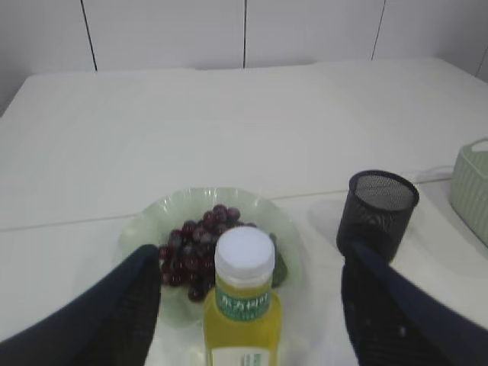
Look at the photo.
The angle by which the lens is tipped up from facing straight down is 52 deg.
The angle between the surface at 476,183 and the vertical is 8 deg.
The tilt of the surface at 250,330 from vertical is 23 deg.
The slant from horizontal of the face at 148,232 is 53 deg.
